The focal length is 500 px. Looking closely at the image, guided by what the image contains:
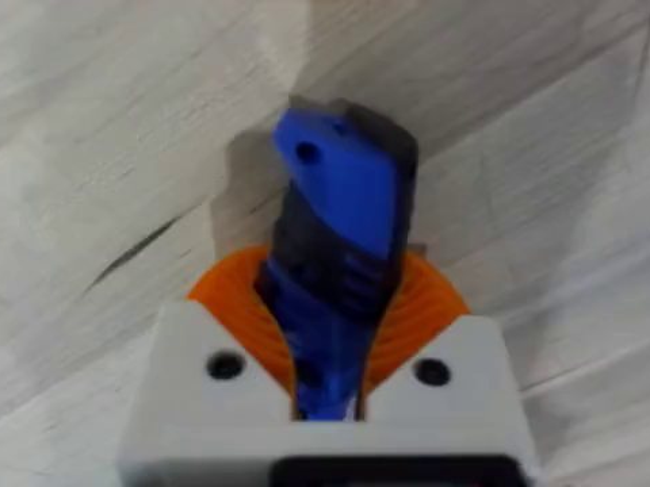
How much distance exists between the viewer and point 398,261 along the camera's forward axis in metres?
0.163

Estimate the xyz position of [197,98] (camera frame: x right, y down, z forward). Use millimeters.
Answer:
(-40, -45, 153)

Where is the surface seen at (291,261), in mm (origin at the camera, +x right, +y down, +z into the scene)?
(-11, 6, 163)

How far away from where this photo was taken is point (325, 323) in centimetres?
16.6

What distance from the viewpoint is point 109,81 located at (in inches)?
5.94

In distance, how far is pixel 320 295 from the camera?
0.537 ft

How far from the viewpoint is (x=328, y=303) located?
0.538 ft

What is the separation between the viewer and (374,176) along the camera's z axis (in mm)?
147

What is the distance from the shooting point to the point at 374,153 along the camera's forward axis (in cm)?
14.7

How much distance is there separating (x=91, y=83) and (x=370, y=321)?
0.117m

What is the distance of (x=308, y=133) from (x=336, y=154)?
0.035ft

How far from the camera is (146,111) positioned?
156 mm

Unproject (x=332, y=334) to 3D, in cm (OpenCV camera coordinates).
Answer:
(0.2, 3.1, 16.7)

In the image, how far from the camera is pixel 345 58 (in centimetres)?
14.3

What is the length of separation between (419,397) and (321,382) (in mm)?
69
